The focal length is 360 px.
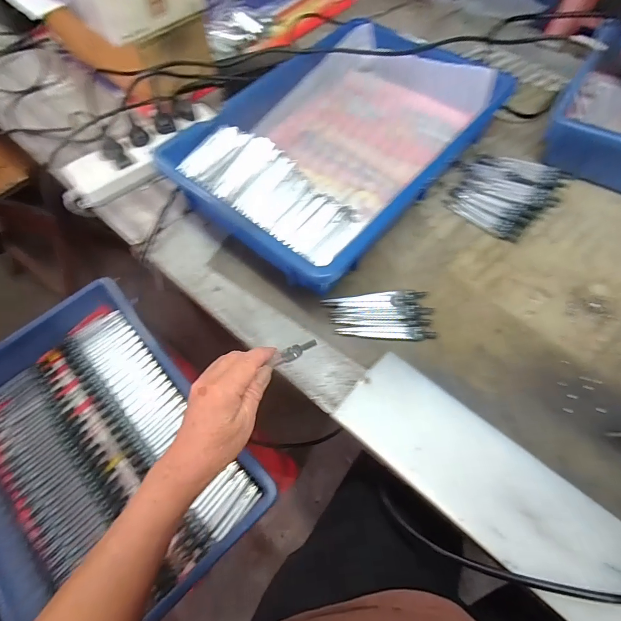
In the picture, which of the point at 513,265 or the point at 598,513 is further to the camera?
the point at 513,265

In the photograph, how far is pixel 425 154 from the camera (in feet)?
1.697

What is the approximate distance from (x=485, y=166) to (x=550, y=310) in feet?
0.742

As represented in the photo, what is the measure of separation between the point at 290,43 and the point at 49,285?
0.956 m

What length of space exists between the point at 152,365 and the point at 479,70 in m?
0.640

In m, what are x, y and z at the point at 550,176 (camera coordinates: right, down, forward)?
(0.315, -0.176, 0.472)

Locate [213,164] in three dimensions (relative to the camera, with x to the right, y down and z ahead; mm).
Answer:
(-121, -182, 447)

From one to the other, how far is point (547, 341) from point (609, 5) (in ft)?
5.251

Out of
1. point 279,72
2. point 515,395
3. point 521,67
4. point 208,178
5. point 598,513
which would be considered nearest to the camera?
point 598,513

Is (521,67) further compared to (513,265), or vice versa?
(521,67)

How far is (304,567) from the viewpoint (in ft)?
1.213

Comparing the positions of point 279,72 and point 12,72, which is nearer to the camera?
point 279,72

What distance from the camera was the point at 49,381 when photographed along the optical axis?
55.5cm

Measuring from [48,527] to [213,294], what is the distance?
36.9 centimetres

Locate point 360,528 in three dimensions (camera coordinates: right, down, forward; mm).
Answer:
(54, 236, 390)

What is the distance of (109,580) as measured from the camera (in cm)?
24.9

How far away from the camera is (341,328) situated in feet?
1.345

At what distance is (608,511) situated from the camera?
0.318m

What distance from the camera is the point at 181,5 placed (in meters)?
0.517

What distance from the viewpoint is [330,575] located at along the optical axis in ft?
1.201

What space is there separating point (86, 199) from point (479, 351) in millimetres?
536

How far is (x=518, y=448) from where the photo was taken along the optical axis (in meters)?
0.334

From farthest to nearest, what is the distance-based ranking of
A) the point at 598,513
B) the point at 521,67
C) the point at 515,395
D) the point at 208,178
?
the point at 521,67 → the point at 208,178 → the point at 515,395 → the point at 598,513
